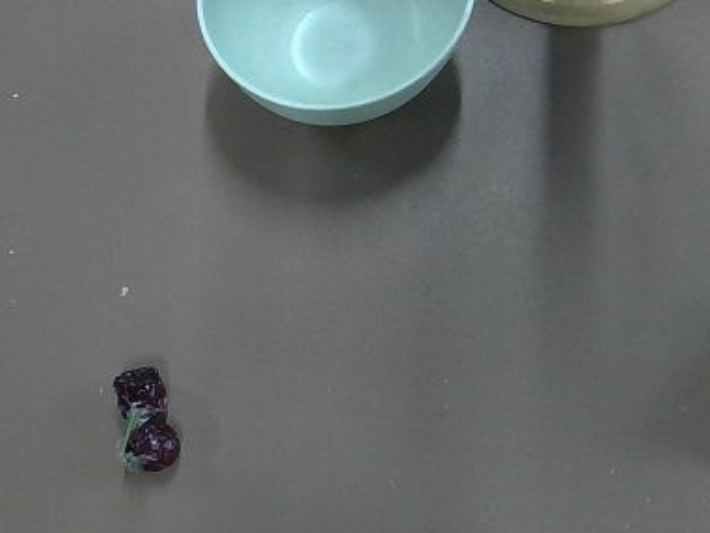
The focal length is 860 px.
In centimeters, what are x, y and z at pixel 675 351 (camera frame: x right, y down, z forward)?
(14.6, 3.9, 41.0)

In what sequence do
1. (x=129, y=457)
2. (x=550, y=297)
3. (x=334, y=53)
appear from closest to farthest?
(x=129, y=457)
(x=550, y=297)
(x=334, y=53)

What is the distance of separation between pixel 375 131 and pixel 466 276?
0.09 metres

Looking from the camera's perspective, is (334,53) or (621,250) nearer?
(621,250)

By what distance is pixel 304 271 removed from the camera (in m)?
0.43

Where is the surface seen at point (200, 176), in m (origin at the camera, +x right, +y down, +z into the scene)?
(-0.082, -0.048, 0.455)

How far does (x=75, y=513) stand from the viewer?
407 millimetres

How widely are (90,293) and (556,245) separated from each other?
0.776 feet

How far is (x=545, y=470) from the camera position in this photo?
1.307 ft

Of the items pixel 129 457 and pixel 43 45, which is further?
pixel 43 45

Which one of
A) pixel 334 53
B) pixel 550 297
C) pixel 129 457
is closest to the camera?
pixel 129 457

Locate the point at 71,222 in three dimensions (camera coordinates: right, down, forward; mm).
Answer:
(-152, -24, 453)

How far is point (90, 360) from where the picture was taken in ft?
1.41

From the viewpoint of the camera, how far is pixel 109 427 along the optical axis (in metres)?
0.42

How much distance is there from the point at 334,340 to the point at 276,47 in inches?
6.23

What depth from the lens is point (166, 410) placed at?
16.46 inches

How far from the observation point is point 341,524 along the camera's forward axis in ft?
1.30

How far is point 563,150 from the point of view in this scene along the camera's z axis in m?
0.44

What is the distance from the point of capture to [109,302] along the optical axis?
1.438 feet

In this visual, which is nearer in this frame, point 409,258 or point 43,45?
point 409,258

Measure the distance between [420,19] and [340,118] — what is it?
0.08m

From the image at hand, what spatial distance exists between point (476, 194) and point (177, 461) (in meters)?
0.20

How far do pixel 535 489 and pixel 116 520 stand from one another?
19.8 cm
